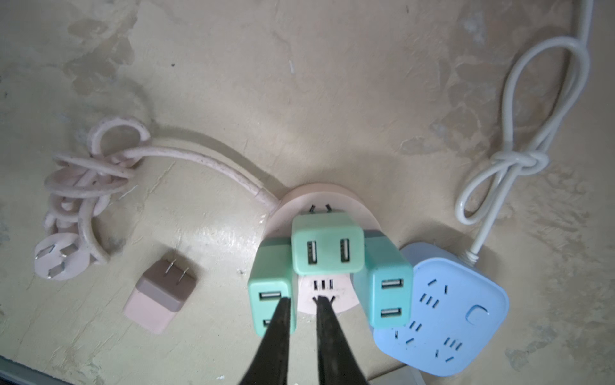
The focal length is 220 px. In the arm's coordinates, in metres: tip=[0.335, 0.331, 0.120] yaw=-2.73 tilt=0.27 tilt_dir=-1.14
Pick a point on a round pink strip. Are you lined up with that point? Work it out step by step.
Round pink strip: pixel (299, 200)
Spot straight below the gripper: (301, 277)
Error right in the picture ~ -0.002 m
Error up in the picture ~ 0.030 m
Picture right, in the arm's axes = (cos(yaw), sin(yaw)) = (cos(-2.73), sin(-2.73)) = (-0.916, -0.400)
Picture up, in the arm's axes = (-sin(yaw), cos(yaw)) = (0.400, -0.916)
Move = error right * picture right + error up * picture up = -0.002 * (-0.916, -0.400) + 0.030 * (0.400, -0.916) = (0.014, -0.027) m
Target = tip + move = (0.335, 0.331) + (0.014, -0.027) = (0.349, 0.304) m
Distance to move = sqrt(0.014**2 + (-0.027)**2) = 0.030 m
Lined up (within 0.02 m)? 0.030 >= 0.02, so no
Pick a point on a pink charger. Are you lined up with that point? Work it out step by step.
Pink charger: pixel (159, 297)
Spot straight below the gripper: (301, 277)
Error right in the picture ~ -0.119 m
Error up in the picture ~ -0.050 m
Picture right, in the arm's axes = (cos(yaw), sin(yaw)) = (cos(-2.73), sin(-2.73)) = (-0.916, -0.400)
Picture up, in the arm's axes = (-sin(yaw), cos(yaw)) = (0.400, -0.916)
Move = error right * picture right + error up * picture up = -0.119 * (-0.916, -0.400) + (-0.050) * (0.400, -0.916) = (0.089, 0.093) m
Target = tip + move = (0.335, 0.331) + (0.089, 0.093) = (0.424, 0.424) m
Distance to move = sqrt(0.089**2 + 0.093**2) = 0.129 m
Lined up (within 0.02 m)? 0.129 >= 0.02, so no
